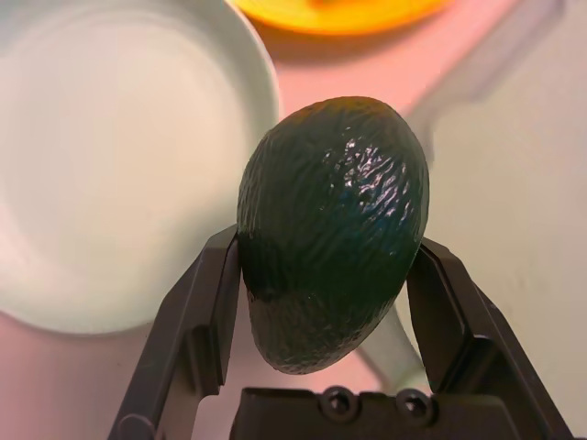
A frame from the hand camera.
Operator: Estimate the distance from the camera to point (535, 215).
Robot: The distance from the camera to point (535, 215) is 18.5 cm.
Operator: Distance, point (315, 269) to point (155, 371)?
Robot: The real-world distance between point (315, 269) and point (155, 371) is approximately 4.5 cm.
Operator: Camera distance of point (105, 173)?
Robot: The depth at point (105, 173) is 20.2 cm.
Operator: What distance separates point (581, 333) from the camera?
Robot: From where the picture was taken, point (581, 333) is about 17.7 cm away.
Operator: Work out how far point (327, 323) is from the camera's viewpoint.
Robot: The estimated depth of point (327, 323) from the camera is 10.4 cm.
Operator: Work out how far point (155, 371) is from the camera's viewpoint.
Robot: Relative to the camera, point (155, 371) sits at a depth of 7.3 cm.
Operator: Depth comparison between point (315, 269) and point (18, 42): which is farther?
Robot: Measured from the camera, the farther of point (315, 269) and point (18, 42) is point (18, 42).
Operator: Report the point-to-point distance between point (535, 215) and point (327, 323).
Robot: From point (535, 215) to point (327, 323) it is 14.4 cm.
